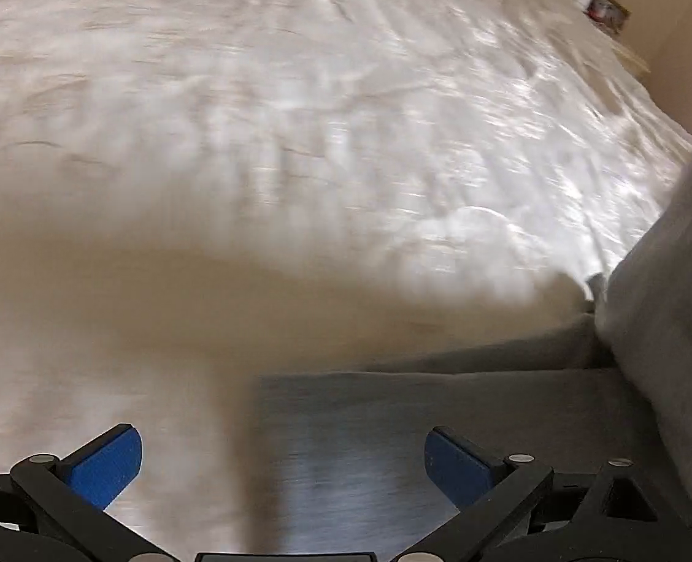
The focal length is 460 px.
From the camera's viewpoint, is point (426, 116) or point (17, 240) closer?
point (17, 240)

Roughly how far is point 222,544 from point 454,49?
555mm

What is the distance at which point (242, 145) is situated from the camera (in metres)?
0.30

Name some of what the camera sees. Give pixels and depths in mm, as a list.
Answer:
- pants (411, 438): 218 mm
- bed (166, 132): 285 mm

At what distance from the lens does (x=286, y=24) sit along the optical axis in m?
0.42

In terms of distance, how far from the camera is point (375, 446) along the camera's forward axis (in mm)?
210

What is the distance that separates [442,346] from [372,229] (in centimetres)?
8.6

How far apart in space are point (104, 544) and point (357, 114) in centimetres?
35.4

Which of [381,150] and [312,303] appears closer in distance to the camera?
[312,303]

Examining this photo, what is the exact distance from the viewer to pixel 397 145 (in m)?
0.35

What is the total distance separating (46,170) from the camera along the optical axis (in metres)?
0.24

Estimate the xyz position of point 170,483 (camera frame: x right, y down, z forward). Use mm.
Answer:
(-74, 86, 174)

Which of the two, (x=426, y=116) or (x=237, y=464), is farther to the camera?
(x=426, y=116)

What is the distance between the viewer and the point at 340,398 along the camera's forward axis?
219 mm

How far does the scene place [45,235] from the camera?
0.711 feet

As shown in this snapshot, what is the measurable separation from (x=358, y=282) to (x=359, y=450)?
0.10m

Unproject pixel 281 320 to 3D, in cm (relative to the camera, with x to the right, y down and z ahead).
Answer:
(-3.3, 2.0, 24.0)

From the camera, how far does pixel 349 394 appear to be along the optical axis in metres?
0.22
